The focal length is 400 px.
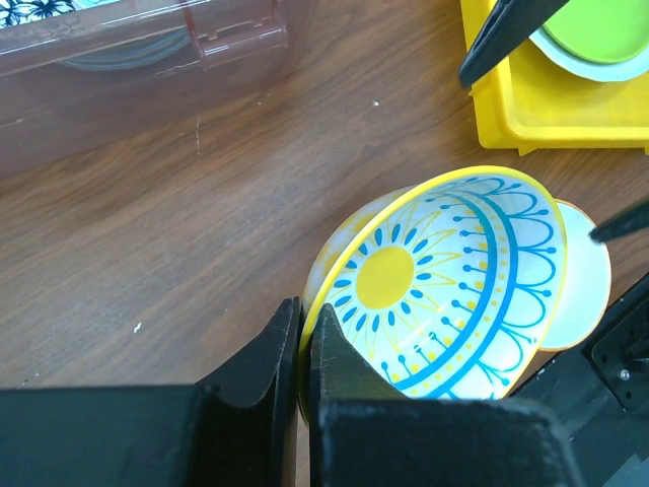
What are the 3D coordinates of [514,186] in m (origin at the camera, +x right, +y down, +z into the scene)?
(0.065, -0.021, 0.139)

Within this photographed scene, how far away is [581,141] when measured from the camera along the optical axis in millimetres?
339

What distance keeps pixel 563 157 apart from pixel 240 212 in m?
0.321

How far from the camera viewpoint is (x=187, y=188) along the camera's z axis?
31.9 centimetres

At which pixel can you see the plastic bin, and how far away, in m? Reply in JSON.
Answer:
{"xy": [112, 76], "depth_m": 0.210}

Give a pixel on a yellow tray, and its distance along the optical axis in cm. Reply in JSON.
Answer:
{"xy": [507, 116], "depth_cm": 31.3}

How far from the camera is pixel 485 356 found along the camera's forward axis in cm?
18.2

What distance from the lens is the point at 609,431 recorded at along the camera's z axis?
1.173 feet

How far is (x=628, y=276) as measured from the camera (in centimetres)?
39.1

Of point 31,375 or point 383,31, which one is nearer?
point 31,375

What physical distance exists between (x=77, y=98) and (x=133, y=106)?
50 mm

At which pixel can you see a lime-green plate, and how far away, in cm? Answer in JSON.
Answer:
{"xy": [598, 30], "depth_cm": 36.9}

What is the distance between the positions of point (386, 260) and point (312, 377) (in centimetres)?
10.2

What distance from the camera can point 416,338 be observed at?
191mm

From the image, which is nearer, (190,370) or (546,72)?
(190,370)

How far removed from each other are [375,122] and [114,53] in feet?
0.744

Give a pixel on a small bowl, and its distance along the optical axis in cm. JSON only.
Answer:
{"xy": [446, 284], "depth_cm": 18.9}

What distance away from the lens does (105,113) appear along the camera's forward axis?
258 mm

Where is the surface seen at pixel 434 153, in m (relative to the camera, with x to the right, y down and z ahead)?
(0.096, -0.086, 0.366)

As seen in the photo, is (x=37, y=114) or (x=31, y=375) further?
(x=31, y=375)

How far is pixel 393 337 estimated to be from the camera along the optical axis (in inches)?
7.43
